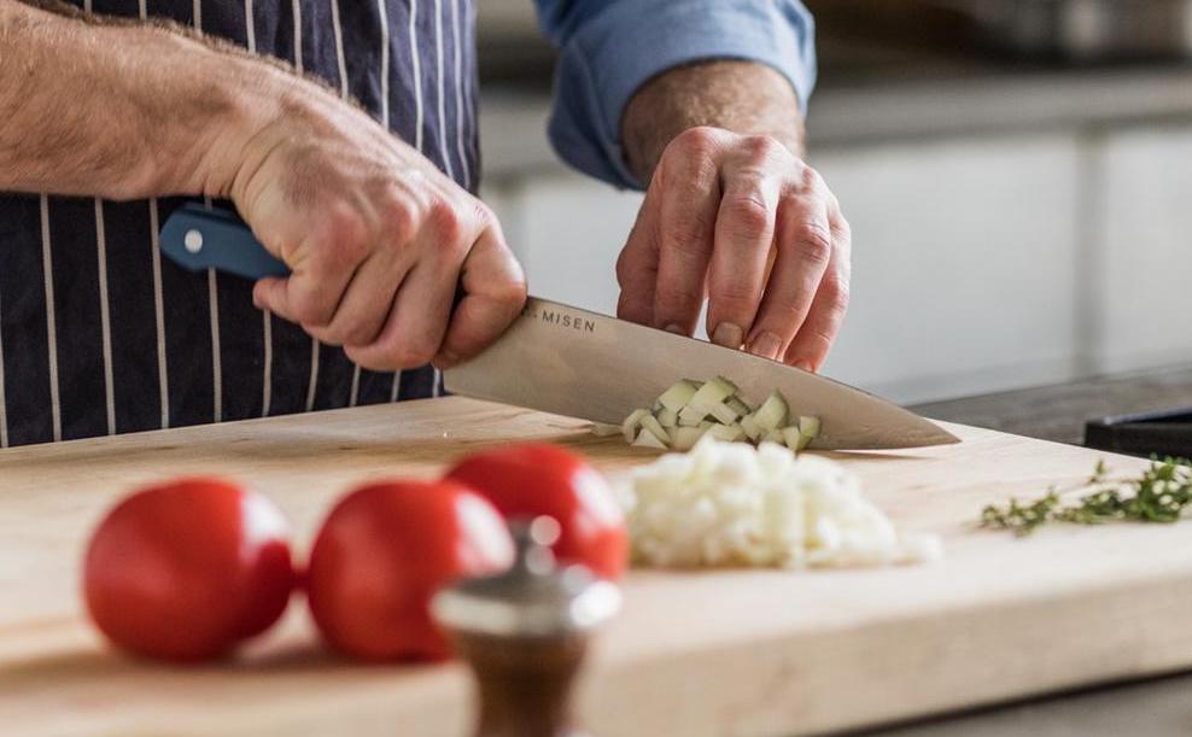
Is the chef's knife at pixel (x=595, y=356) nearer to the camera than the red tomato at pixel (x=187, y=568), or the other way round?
It's the red tomato.

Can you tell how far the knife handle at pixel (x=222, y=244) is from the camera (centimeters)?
Its depth is about 114.4 centimeters.

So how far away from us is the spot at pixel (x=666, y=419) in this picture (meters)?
I'd say 1.131 meters.

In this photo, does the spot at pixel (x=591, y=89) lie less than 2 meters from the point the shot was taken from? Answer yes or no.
Yes.

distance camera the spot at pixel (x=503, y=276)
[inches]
44.1 inches or so.

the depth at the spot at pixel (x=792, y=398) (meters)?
Around 1.121 meters.

